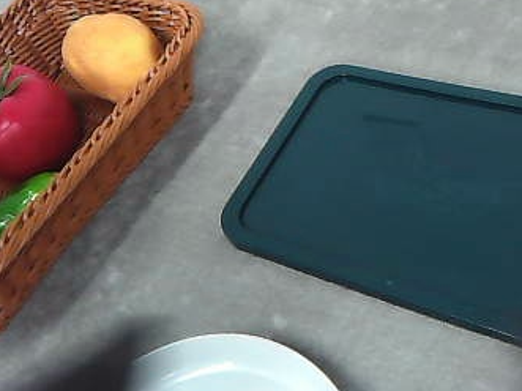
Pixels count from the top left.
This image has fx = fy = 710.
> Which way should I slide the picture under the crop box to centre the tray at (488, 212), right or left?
Left.
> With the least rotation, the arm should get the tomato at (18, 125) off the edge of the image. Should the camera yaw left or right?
Right.
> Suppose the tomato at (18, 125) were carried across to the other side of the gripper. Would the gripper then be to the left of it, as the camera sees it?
Yes.
